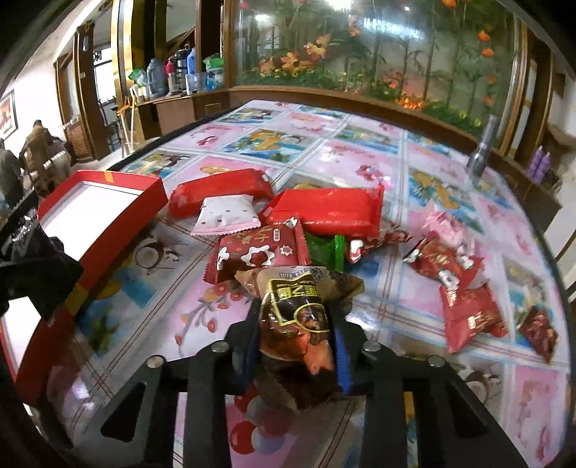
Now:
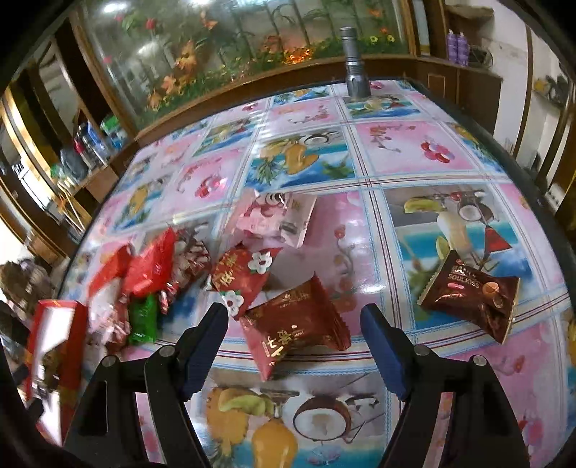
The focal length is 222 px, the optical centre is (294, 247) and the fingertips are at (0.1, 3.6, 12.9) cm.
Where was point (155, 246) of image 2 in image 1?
[365, 193]
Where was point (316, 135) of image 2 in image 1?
[453, 187]
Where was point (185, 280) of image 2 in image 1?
[381, 242]
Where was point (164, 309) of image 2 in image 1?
[352, 257]
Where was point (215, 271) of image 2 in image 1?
[424, 249]
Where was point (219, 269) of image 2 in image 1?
[429, 249]
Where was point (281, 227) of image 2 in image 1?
[462, 243]
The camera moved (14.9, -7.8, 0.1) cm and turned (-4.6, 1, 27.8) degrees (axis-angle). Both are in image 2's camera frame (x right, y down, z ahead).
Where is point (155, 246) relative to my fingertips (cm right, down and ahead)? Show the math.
In image 1: (365, 193)
Lens distortion: too large to triangulate
Estimated depth ~ 17.1 cm
Right of the camera ~ -12.4 cm
Down from the camera ~ -0.2 cm
From the fingertips = (right, down, depth) - fingertips = (-12.4, -0.2, 17.1) - (0.1, 3.6, 12.9) = (-12.5, -3.8, 4.2) cm
Would the fingertips close on that exact spot? no
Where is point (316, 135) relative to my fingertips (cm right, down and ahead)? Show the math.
In image 1: (453, 187)
Lens distortion: too large to triangulate
Estimated depth ~ 28.3 cm
Right of the camera ~ 3.1 cm
Down from the camera ~ -15.9 cm
From the fingertips = (right, down, depth) - fingertips = (3.1, -15.9, 28.3) - (0.1, 3.6, 12.9) = (3.0, -19.5, 15.4) cm
Would the fingertips close on that exact spot? no
